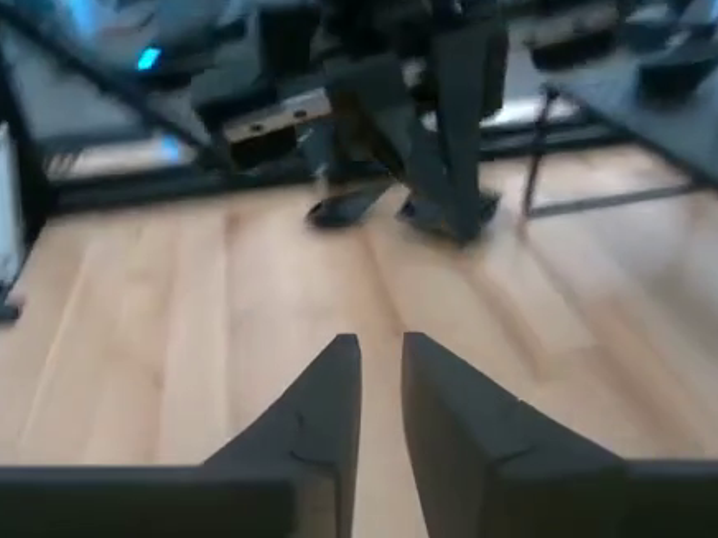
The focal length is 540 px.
Estimate how far the spot at x=205, y=418 lies from the spot at x=435, y=403 in the physical scene. In cm, please.

It comes to 30.6 cm.

Find the distance between the spot at x=53, y=387 and the camera. In cm, please.

It's roughly 37.8 cm from the lens.

Let me know the depth of the spot at x=93, y=343. In cm, please.

It's roughly 41.4 cm from the lens.

Camera-to-spot at x=111, y=250 range? In cm, please.

Roughly 52.2 cm.

Please give distance of the spot at x=664, y=443 from the spot at x=53, y=387. In cm, please.

41.2 cm

What's the range from the camera to the spot at x=205, y=418? In cm, please.

Its depth is about 35.3 cm.

How far is the spot at x=664, y=443 from me, looking through this camera? In cm, please.

33.6 cm, roughly.

